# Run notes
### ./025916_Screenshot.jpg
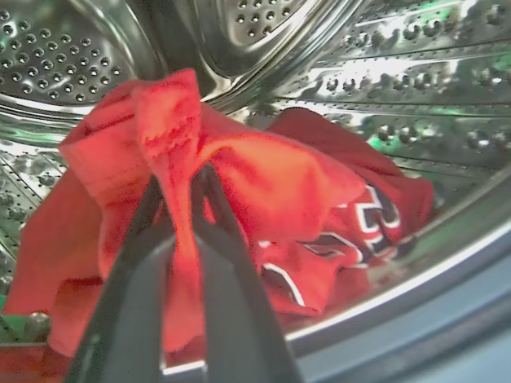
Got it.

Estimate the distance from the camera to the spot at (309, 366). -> 8.2 inches
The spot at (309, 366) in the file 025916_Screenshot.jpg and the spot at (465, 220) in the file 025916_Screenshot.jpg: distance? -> 4.3 inches
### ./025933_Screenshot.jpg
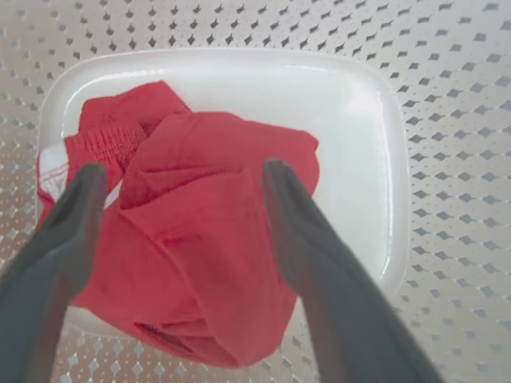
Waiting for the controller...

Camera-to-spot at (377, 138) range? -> 12.6 inches
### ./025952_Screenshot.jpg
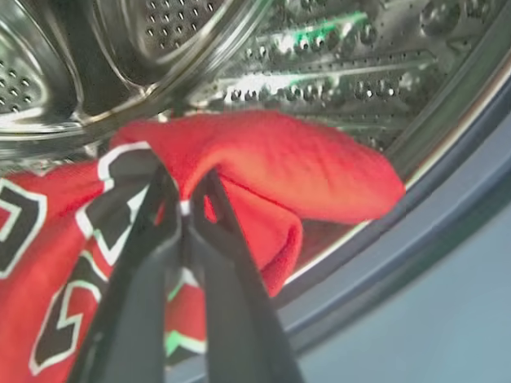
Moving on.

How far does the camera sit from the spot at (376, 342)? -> 8.1 inches
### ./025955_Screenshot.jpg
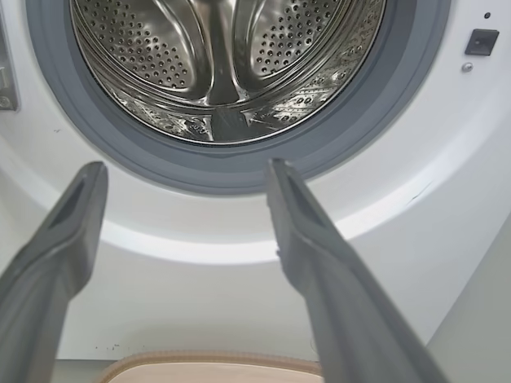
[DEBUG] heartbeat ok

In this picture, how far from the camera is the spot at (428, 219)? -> 18.2 inches
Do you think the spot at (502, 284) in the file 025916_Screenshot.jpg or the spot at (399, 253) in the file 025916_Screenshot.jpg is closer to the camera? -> the spot at (502, 284) in the file 025916_Screenshot.jpg
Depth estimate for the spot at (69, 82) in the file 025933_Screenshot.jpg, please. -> 9.6 inches
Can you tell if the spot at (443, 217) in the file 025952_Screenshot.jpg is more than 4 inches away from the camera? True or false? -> true
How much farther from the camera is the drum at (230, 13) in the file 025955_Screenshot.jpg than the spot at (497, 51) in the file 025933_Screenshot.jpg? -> 18.0 inches
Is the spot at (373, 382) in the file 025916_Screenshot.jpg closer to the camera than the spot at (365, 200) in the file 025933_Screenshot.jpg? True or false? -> true
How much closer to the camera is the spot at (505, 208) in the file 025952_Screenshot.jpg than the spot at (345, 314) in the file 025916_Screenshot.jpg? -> 1.6 inches
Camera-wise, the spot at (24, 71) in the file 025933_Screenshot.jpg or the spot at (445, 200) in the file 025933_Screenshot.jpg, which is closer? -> the spot at (24, 71) in the file 025933_Screenshot.jpg
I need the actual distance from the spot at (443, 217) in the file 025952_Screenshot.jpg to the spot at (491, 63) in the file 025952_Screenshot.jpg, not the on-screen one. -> 3.0 inches
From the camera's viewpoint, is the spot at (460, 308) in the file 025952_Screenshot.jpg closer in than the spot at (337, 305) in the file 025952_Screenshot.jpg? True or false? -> true
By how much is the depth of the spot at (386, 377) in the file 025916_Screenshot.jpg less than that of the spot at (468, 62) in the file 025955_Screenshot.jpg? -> 6.9 inches
